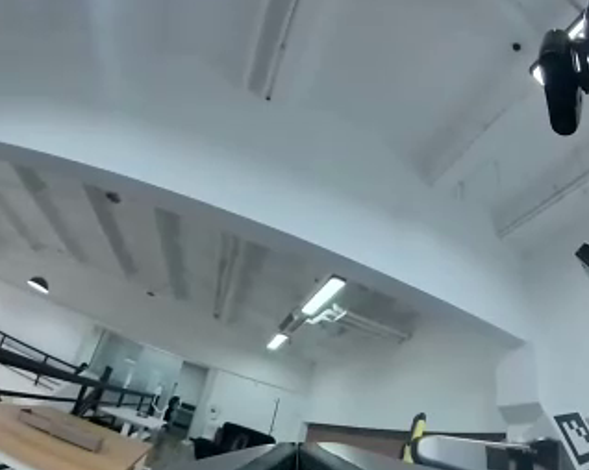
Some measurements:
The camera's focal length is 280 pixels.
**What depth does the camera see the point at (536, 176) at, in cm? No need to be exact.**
208 centimetres, roughly.

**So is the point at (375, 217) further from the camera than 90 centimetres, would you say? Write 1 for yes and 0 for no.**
1

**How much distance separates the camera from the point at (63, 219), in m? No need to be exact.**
4.98 metres or so.

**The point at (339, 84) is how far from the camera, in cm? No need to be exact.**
Somewhere near 223 centimetres.

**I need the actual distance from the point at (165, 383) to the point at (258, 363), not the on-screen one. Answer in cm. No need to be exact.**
About 221 centimetres.

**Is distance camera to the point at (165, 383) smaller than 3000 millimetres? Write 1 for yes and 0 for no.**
0

